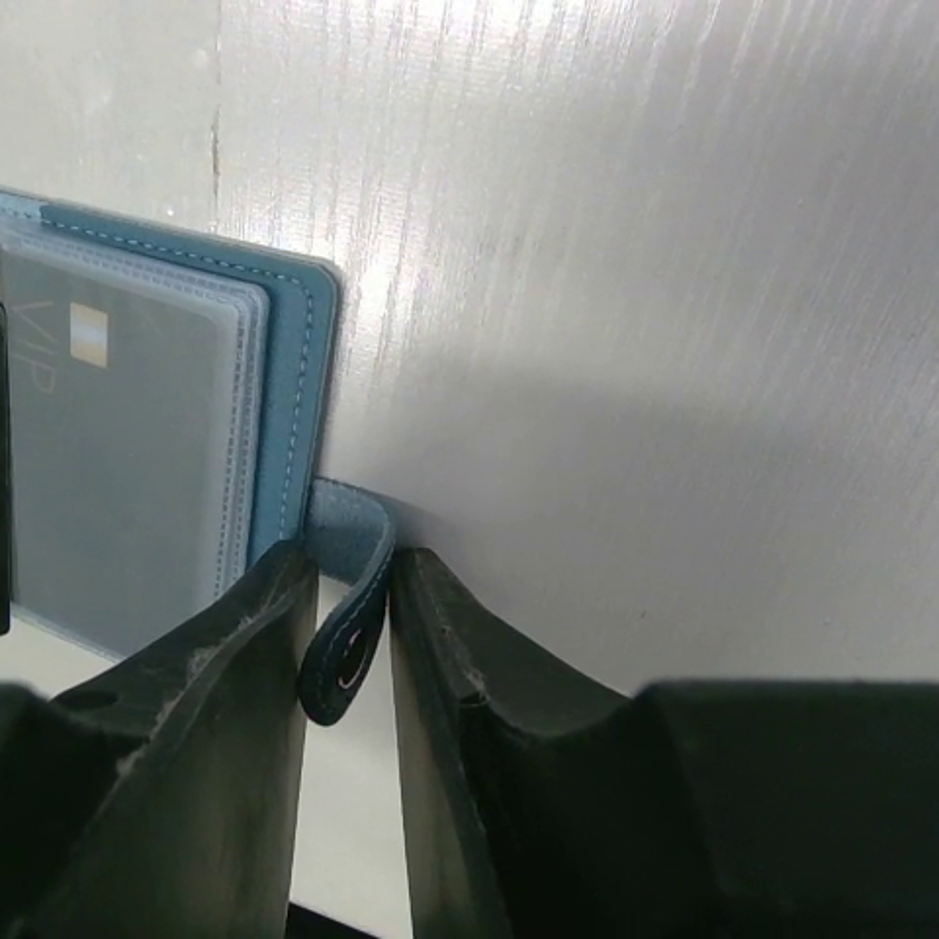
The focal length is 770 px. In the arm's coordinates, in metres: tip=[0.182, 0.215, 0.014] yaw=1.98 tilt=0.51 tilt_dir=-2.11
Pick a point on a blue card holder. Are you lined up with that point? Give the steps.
Blue card holder: at (341, 523)
Going straight down, the gripper lands at: (351, 559)
Gap right in the image ~ -0.002 m
Gap up in the image ~ 0.008 m
Image right, in the arm's axes = (cos(yaw), sin(yaw)) = (cos(1.98), sin(1.98)) = (-0.398, 0.917)
Image up, in the arm's axes = (-sin(yaw), cos(yaw)) = (-0.917, -0.398)
Move = gap right * image right + gap up * image up = -0.002 * (-0.398, 0.917) + 0.008 * (-0.917, -0.398) = (-0.007, -0.005) m
New position = tip + move = (0.182, 0.215) + (-0.007, -0.005) = (0.175, 0.210) m
Length of the move = sqrt((-0.007)**2 + (-0.005)**2) = 0.009 m
Lined up (within 0.02 m)? 0.009 < 0.02, so yes
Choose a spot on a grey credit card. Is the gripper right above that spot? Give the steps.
Grey credit card: at (128, 370)
Going straight down, the gripper lands at: (351, 559)
Gap right in the image ~ -0.041 m
Gap up in the image ~ 0.035 m
Image right, in the arm's axes = (cos(yaw), sin(yaw)) = (cos(1.98), sin(1.98)) = (-0.398, 0.917)
Image up, in the arm's axes = (-sin(yaw), cos(yaw)) = (-0.917, -0.398)
Move = gap right * image right + gap up * image up = -0.041 * (-0.398, 0.917) + 0.035 * (-0.917, -0.398) = (-0.016, -0.052) m
New position = tip + move = (0.182, 0.215) + (-0.016, -0.052) = (0.166, 0.163) m
Length of the move = sqrt((-0.016)**2 + (-0.052)**2) = 0.054 m
Lined up (within 0.02 m)? 0.054 >= 0.02, so no
